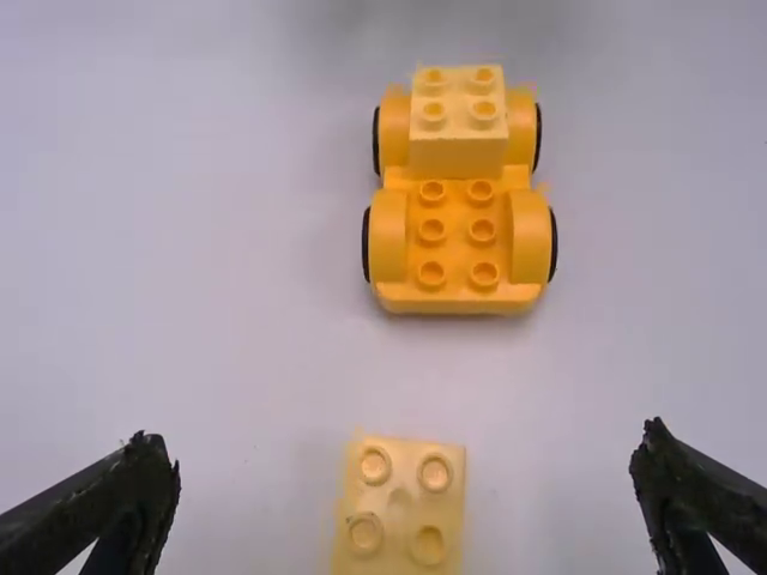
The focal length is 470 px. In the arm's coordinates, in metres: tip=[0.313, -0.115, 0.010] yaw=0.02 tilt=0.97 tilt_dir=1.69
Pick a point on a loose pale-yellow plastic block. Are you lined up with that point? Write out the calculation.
Loose pale-yellow plastic block: pixel (403, 512)
Where the gripper would land if lowered straight down: (410, 479)
Gap right in the picture ≈ -0.002 m
Gap up in the picture ≈ -0.008 m
Picture right, in the arm's axes = (cos(yaw), sin(yaw)) = (cos(0.02), sin(0.02)) = (1.000, 0.020)
Picture up, in the arm's axes = (-sin(yaw), cos(yaw)) = (-0.020, 1.000)
Move = gap right × picture right + gap up × picture up = -0.002 × (1.000, 0.020) + (-0.008) × (-0.020, 1.000) = (-0.002, -0.008) m
Goal = tip + move = (0.313, -0.115) + (-0.002, -0.008) = (0.311, -0.123) m
Distance to move = √((-0.002)² + (-0.008)²) = 0.008 m
Lined up (within 0.02 m)? 0.008 < 0.02, so yes
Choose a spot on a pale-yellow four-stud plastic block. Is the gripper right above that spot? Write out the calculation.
Pale-yellow four-stud plastic block: pixel (457, 153)
Where the gripper would land if lowered straight down: (410, 479)
Gap right in the picture ≈ 0.018 m
Gap up in the picture ≈ 0.097 m
Picture right, in the arm's axes = (cos(yaw), sin(yaw)) = (cos(0.02), sin(0.02)) = (1.000, 0.020)
Picture up, in the arm's axes = (-sin(yaw), cos(yaw)) = (-0.020, 1.000)
Move = gap right × picture right + gap up × picture up = 0.018 × (1.000, 0.020) + 0.097 × (-0.020, 1.000) = (0.016, 0.097) m
Goal = tip + move = (0.313, -0.115) + (0.016, 0.097) = (0.329, -0.018) m
Distance to move = √(0.016² + 0.097²) = 0.098 m
Lined up (within 0.02 m)? 0.098 ≥ 0.02, so no
